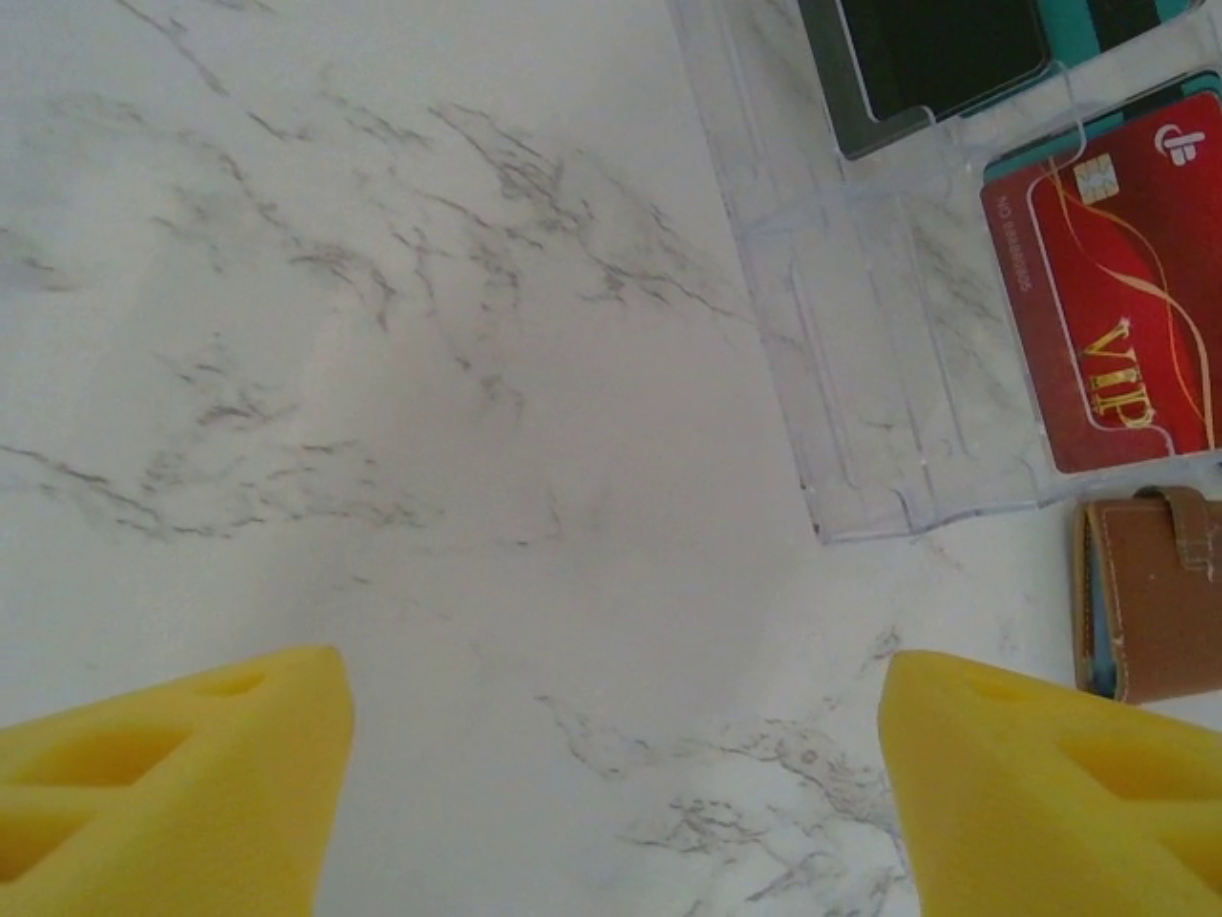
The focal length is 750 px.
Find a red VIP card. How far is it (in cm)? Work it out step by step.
Position in the image: (1110, 237)
Endpoints: (1098, 136), (1184, 453)
Size in the image = √((1184 − 1098)² + (453 − 136)²) = 328 px
Actual size ≈ 8.5 cm
Depth = focal length × actual size ÷ size in the image = 750 × 8.5 ÷ 328 = 19.4 cm
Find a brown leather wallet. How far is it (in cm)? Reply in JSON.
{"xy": [1148, 554], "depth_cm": 27.4}
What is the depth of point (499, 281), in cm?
19.3
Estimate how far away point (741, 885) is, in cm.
20.0
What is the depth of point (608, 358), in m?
0.204
